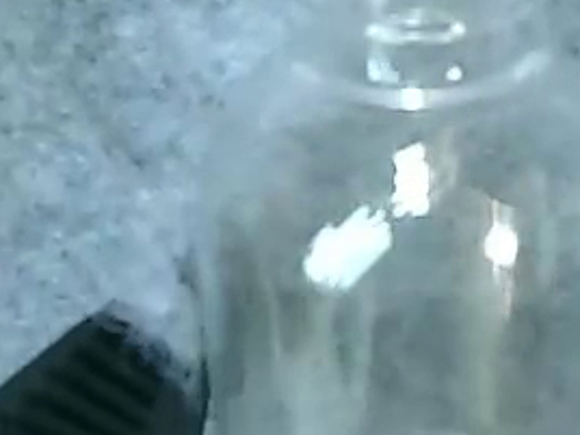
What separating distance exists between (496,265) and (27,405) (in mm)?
52

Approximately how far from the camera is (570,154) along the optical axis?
10.5cm

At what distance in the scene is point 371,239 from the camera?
0.359 ft

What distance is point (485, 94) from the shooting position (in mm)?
102

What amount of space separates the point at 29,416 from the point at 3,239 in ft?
0.088

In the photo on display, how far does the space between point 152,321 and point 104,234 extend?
1.2cm

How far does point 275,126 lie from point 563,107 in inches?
1.21

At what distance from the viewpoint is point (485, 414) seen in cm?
11.9

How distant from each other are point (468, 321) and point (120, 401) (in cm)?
4.0

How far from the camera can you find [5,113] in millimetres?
109

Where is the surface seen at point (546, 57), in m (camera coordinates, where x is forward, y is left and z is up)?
(0.100, -0.027, 0.017)

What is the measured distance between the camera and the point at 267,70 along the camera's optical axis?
0.104m

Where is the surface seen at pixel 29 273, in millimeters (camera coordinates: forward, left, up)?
(120, 32, -7)

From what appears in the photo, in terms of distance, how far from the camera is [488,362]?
4.57 inches

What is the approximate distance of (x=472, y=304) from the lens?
113 mm

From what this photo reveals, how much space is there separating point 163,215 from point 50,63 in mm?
22

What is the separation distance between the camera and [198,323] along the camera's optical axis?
0.116 meters

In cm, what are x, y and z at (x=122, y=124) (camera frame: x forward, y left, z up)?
(10.9, 1.9, 1.0)
